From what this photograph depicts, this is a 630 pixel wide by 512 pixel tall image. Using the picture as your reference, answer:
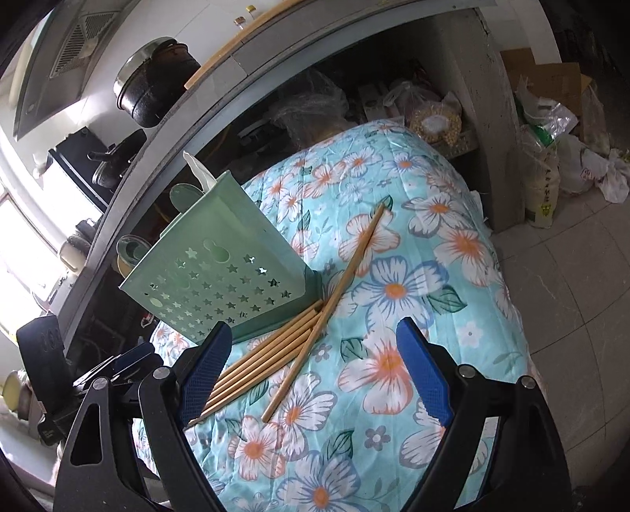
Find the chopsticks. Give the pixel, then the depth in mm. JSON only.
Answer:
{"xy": [276, 355], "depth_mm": 213}

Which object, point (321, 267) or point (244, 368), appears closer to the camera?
point (244, 368)

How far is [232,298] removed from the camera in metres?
0.219

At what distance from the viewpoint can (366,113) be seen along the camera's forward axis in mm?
605

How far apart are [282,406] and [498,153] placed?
2.242ft

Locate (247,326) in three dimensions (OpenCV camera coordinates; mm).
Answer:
(-70, 71, 246)

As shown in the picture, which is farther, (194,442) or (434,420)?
(194,442)

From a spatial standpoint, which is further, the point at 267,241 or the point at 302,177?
the point at 302,177

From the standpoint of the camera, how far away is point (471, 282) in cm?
14.9

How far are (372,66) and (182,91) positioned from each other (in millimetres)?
640

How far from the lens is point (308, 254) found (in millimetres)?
286

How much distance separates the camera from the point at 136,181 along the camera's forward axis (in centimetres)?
49.2

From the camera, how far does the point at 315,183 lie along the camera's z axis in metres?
0.347

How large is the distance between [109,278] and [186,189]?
1348 millimetres

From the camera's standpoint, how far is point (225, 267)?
0.638 ft

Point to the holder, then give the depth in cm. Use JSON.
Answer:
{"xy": [220, 275], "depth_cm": 20.0}

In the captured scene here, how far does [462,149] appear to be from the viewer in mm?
473

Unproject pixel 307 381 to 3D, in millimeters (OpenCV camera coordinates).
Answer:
(-4, 100, 183)

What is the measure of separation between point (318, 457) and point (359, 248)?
18.6 centimetres
